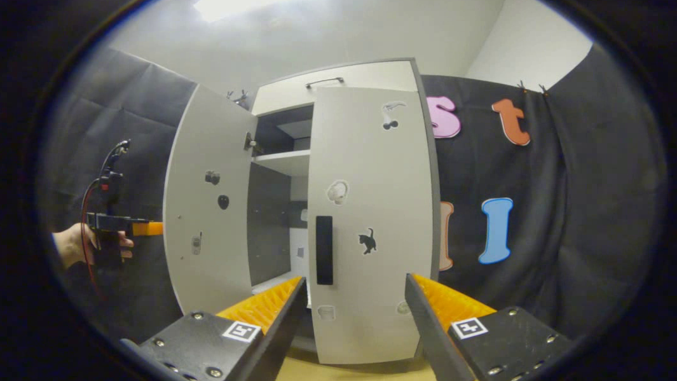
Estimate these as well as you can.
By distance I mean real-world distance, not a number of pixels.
The Euclidean distance from the spot at column 294, row 235 to the spot at column 290, row 224 measures 0.054 meters.
The Euclidean distance from the spot at column 404, row 184 to the spot at column 372, row 337 measures 0.414 meters.
The Euclidean distance from the spot at column 370, row 71 to the spot at column 292, row 263 measures 0.851 meters.
Along the camera's viewing axis, the spot at column 372, row 337 is 0.356 meters out.
The spot at column 370, row 71 appears at a camera distance of 0.500 meters.
Comparing the spot at column 404, row 184 and the spot at column 435, row 130, the smaller distance from the camera belongs to the spot at column 404, row 184.
Along the camera's viewing axis, the spot at column 294, row 235 is 0.807 meters out.
Along the camera's viewing axis, the spot at column 290, row 224 is 0.809 meters out.
